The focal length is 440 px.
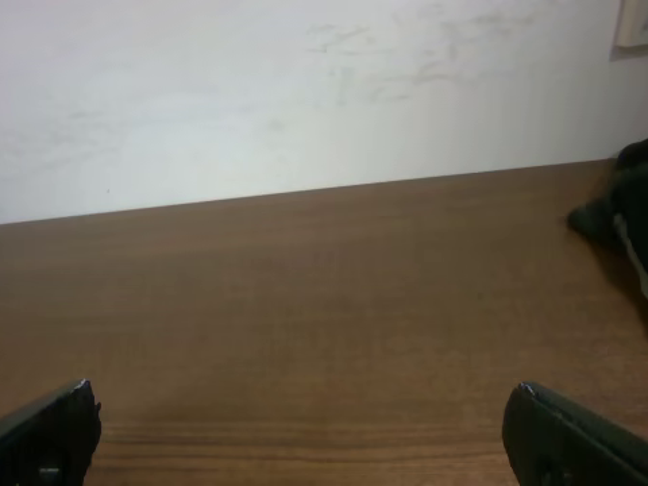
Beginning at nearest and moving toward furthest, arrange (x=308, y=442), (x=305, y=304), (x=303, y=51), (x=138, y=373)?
(x=308, y=442)
(x=138, y=373)
(x=305, y=304)
(x=303, y=51)

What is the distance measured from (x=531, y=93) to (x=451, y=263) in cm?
29.1

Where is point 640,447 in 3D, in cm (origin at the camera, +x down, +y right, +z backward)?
(3.0, 4.6, -6.6)

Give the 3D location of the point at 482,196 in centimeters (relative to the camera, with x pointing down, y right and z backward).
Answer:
(-5.8, 19.7, -55.8)

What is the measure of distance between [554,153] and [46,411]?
0.667m

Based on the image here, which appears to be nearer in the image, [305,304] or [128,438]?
[128,438]

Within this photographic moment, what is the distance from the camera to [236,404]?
31.4cm

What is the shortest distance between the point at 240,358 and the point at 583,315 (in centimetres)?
27.6

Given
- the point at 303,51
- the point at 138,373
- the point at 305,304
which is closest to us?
the point at 138,373

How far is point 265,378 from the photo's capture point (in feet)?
1.092

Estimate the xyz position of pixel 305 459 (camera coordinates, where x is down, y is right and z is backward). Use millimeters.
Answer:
(135, -12, -271)

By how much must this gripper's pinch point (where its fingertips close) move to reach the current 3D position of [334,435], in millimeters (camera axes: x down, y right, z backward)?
(90, 11, -189)

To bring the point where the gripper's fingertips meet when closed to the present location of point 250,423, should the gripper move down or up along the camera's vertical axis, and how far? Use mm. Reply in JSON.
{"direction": "down", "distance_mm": 89}

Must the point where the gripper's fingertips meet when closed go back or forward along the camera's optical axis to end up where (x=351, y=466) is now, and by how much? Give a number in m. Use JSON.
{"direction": "forward", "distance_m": 0.169}

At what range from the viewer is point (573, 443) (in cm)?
7.4

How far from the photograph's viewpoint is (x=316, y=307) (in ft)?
1.323

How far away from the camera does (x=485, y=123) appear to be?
595mm

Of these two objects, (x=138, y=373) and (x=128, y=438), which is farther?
(x=138, y=373)

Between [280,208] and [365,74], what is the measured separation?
0.676 feet

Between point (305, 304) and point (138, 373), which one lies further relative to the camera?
point (305, 304)

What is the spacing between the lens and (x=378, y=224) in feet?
1.722

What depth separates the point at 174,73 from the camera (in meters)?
0.562

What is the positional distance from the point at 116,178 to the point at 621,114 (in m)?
0.698

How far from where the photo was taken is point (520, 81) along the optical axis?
0.569 meters

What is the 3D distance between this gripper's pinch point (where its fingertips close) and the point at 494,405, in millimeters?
239

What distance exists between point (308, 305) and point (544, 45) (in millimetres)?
439

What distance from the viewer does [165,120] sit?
59.0 cm
